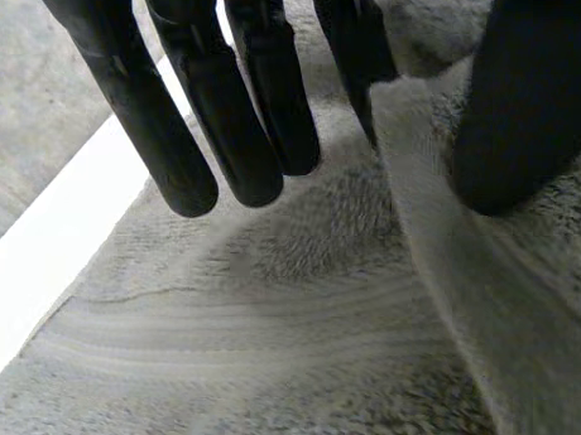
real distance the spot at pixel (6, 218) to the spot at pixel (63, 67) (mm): 178
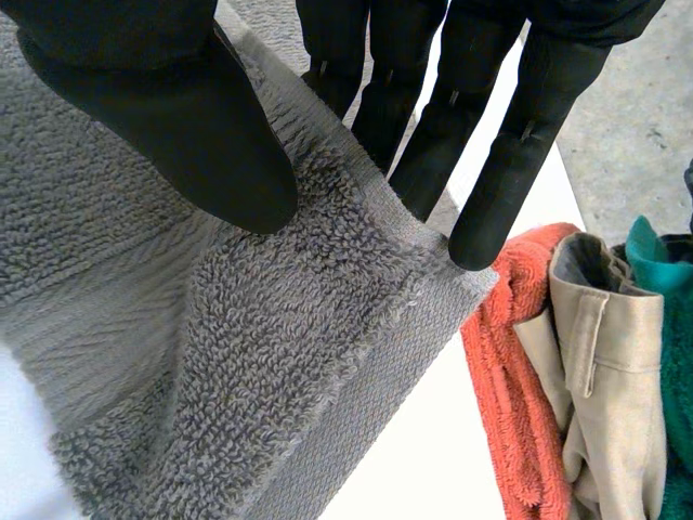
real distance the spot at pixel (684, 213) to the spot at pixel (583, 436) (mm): 439
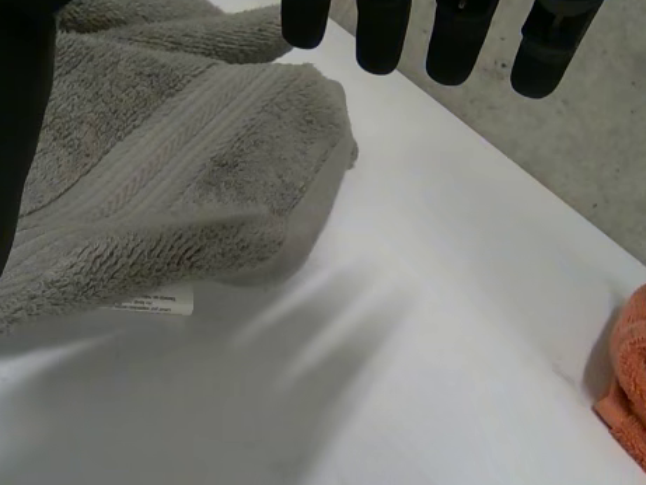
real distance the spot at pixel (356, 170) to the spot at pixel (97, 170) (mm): 212
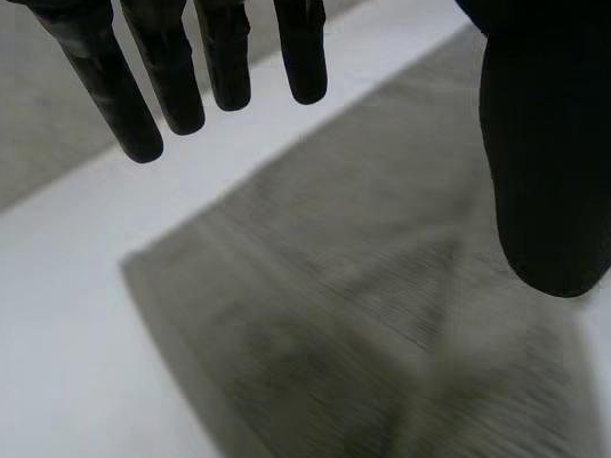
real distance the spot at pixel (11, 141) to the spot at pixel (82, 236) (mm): 232
